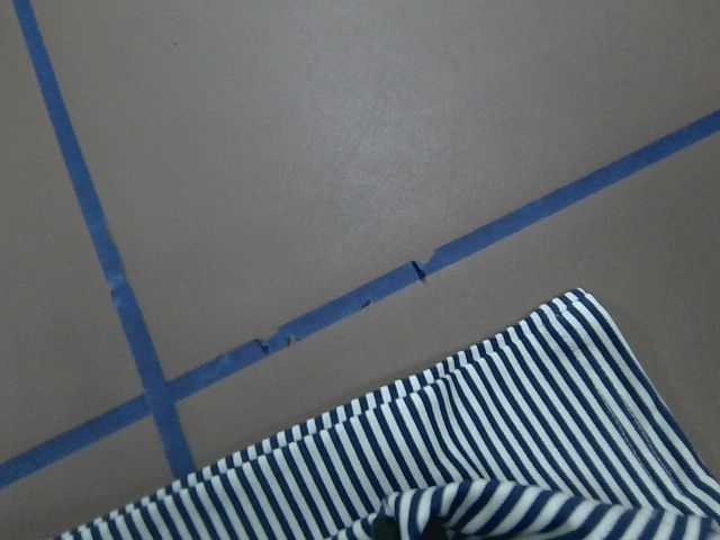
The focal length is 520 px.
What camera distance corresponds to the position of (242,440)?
0.214 meters

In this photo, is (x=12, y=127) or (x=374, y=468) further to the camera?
(x=12, y=127)

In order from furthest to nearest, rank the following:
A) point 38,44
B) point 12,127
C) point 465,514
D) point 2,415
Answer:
1. point 38,44
2. point 12,127
3. point 2,415
4. point 465,514

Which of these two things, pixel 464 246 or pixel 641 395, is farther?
pixel 464 246

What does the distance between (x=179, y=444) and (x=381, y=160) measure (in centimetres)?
16.0

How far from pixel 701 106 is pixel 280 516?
0.276 m

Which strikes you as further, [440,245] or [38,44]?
[38,44]

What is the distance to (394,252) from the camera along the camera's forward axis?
0.242m

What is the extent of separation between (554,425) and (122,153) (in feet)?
0.803

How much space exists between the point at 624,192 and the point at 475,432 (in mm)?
135

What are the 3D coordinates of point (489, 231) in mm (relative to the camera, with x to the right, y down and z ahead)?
(60, -17, 243)

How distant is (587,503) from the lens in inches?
7.43

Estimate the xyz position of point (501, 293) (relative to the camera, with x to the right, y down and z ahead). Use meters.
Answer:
(0.062, 0.011, 0.231)

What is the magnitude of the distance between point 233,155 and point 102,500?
16.7 centimetres

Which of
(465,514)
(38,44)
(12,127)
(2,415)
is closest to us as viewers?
(465,514)

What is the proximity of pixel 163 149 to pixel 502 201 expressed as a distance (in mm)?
175

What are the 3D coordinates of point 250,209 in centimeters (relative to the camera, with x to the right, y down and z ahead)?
(-5.5, -2.9, 25.5)

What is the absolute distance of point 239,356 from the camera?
0.227 m

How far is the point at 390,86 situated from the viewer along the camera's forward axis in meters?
0.279

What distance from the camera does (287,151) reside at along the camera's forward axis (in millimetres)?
267

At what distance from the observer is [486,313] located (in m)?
0.228

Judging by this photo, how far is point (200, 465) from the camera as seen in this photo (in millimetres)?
211

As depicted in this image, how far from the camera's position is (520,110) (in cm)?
26.7
